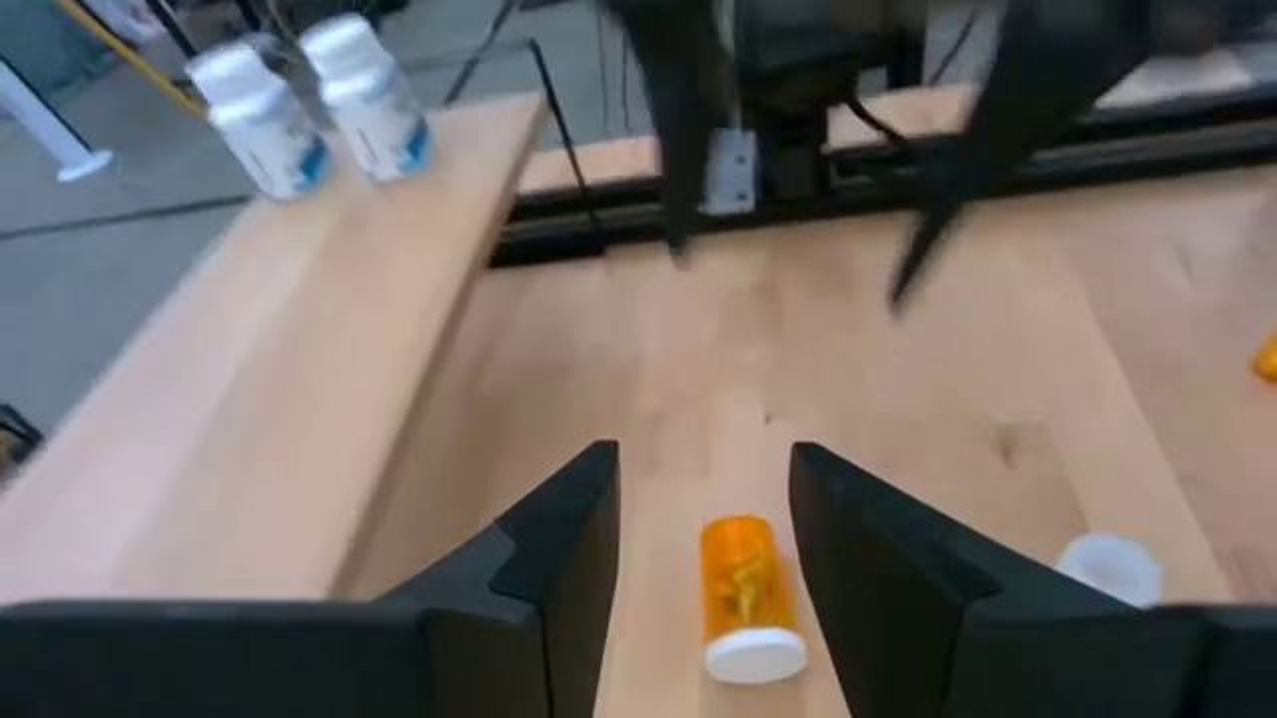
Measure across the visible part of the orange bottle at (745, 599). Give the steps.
True size ≈ 4.0 cm
Edges: (705, 601), (790, 598)
Apparent size = √((790 - 705)² + (601 - 598)²) = 85 px
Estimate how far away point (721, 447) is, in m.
0.394
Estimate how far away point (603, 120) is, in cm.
238.0
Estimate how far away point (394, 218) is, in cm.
37.5
